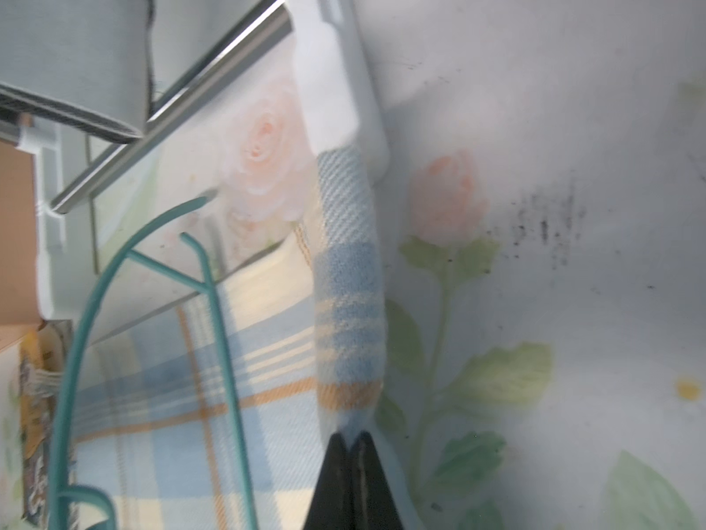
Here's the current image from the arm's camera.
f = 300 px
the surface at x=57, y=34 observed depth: 125 mm
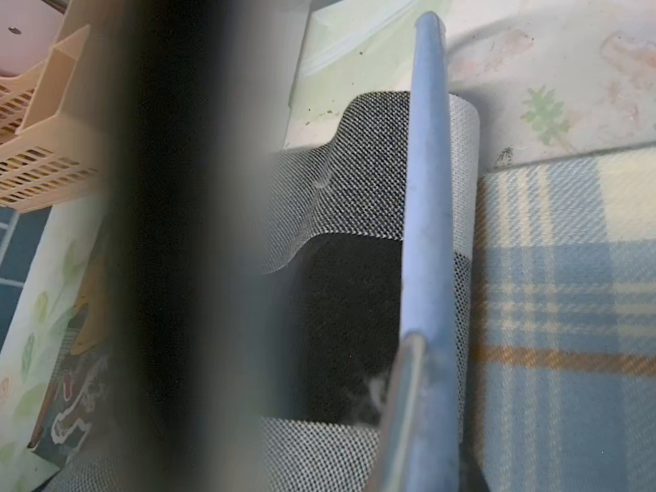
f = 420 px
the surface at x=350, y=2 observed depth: 344 mm
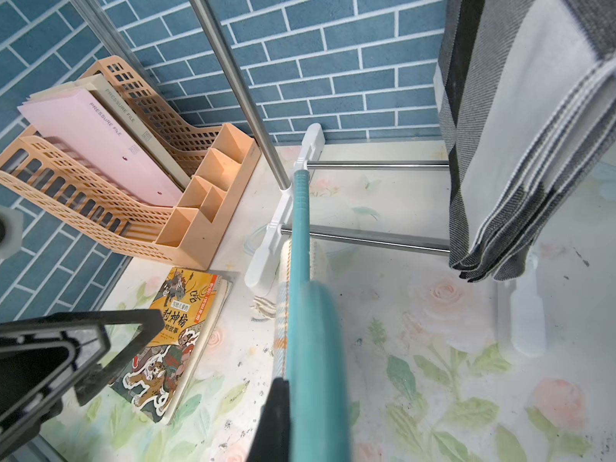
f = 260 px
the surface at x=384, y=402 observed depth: 336 mm
